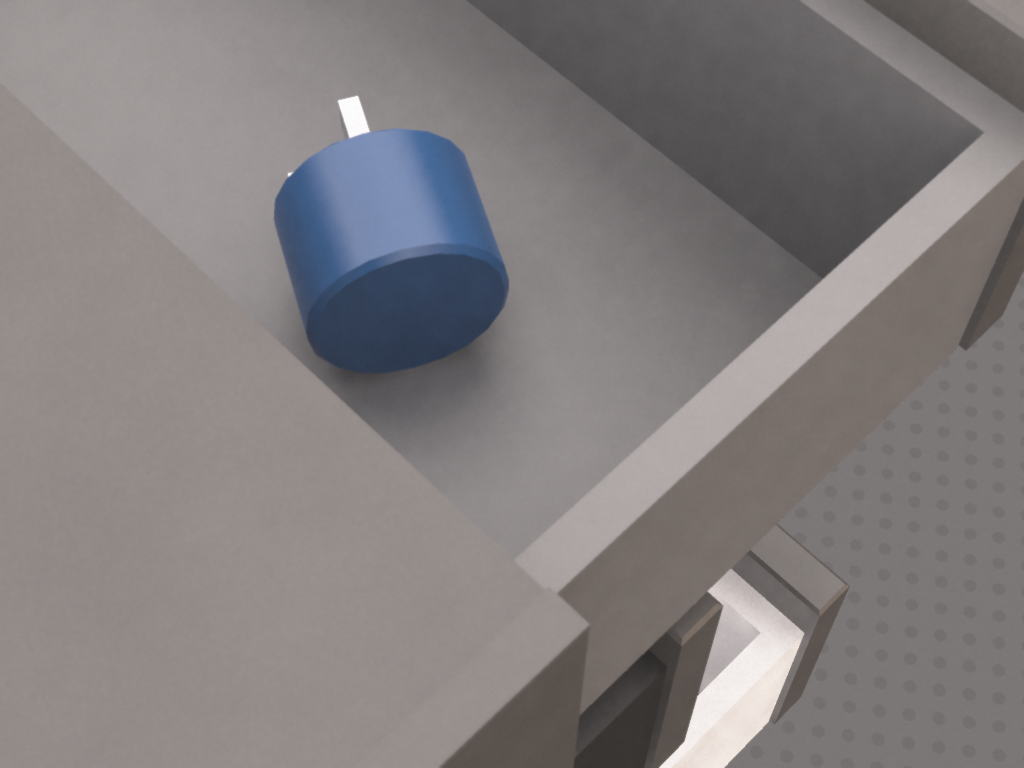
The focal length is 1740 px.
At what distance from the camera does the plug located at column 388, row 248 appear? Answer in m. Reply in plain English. The plug located at column 388, row 248 sits 0.312 metres from the camera.
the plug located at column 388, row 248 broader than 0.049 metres Nope
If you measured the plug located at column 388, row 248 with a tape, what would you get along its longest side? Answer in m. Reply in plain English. Taking its longest dimension, the plug located at column 388, row 248 measures about 0.054 metres.
